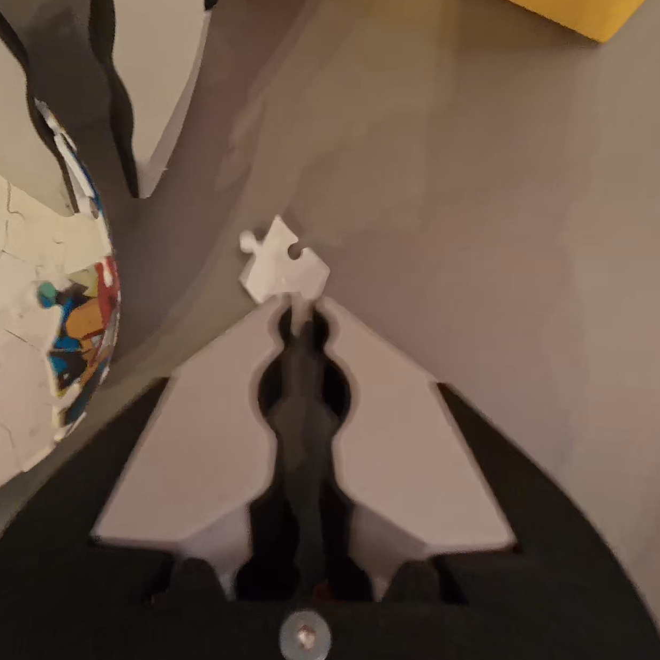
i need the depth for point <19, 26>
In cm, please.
17.6 centimetres.
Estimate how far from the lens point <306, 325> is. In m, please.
0.154 metres.
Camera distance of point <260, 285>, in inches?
6.1 inches.
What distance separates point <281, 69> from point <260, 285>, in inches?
3.4 inches.
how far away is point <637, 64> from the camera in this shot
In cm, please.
16.3 centimetres.
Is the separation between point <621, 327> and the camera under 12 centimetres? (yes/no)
No.
